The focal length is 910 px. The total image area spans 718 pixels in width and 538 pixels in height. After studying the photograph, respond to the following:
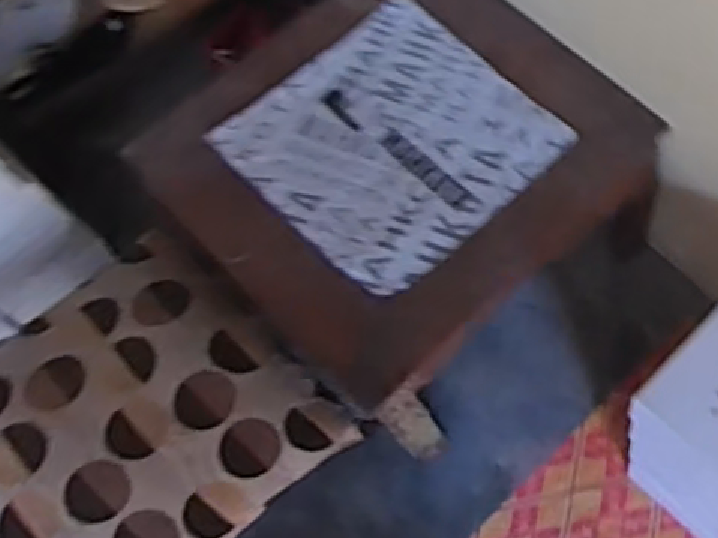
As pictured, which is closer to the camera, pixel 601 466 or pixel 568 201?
pixel 568 201

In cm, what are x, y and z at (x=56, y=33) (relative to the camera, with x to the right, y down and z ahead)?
(-47.3, -39.0, 165.7)

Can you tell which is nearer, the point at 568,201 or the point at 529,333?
the point at 568,201

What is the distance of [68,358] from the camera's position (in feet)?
4.026

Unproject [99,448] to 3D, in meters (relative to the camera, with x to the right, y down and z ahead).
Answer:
(-0.276, 0.201, 1.153)

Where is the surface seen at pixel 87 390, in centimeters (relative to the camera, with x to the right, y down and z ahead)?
(-29.6, 13.8, 118.0)

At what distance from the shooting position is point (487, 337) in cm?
140.6

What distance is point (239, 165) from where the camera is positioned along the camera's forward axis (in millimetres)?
1168

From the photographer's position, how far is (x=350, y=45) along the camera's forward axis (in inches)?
48.67

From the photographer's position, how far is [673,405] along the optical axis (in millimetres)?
948

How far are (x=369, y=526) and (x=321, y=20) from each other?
70.8 cm

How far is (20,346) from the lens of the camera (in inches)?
49.26

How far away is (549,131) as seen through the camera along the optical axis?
3.624ft

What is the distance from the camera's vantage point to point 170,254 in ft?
4.301

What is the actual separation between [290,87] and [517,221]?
0.356 meters

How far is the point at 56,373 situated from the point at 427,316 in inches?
17.99

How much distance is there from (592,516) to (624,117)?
1.865ft

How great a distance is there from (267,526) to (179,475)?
0.290 metres

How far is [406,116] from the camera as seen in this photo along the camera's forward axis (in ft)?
3.834

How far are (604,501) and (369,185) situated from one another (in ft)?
1.834
